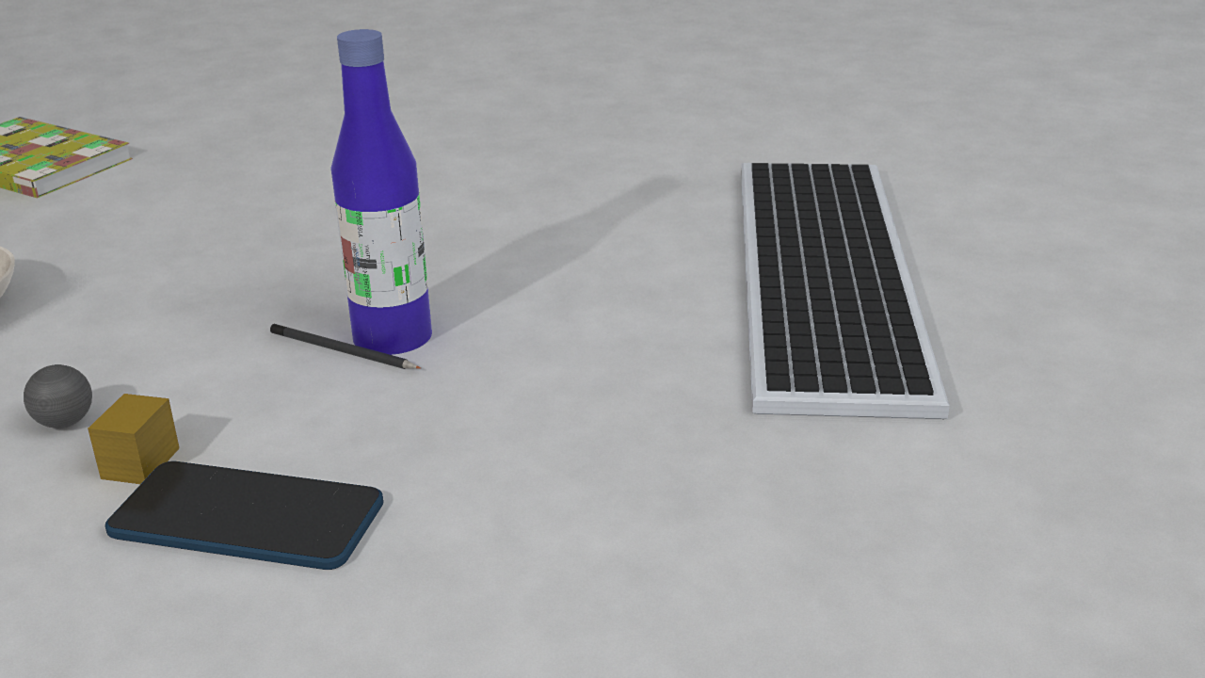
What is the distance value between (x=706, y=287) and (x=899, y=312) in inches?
6.30

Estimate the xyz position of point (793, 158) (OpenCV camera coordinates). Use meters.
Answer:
(0.192, -0.181, 1.274)

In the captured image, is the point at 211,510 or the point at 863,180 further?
the point at 863,180

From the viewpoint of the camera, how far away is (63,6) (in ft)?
6.081

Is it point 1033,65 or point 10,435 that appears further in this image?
point 1033,65

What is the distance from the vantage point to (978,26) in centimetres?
168.1

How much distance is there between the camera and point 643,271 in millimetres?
1055

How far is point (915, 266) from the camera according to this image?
1.054 metres

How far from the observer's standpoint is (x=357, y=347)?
3.068 ft

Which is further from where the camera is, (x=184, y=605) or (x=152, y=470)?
(x=152, y=470)

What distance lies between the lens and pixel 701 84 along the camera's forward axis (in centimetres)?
148.7

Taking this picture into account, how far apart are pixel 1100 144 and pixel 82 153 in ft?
3.378

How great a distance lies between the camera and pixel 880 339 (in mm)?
913

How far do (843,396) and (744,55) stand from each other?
83.4 cm

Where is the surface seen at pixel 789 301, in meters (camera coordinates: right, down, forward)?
(0.143, -0.028, 0.967)

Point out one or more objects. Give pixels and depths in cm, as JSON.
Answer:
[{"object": "pen", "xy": [343, 347], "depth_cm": 93.8}, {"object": "block", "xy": [134, 438], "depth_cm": 78.2}]

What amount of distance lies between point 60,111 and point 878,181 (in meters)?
0.916

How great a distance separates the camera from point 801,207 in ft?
3.686
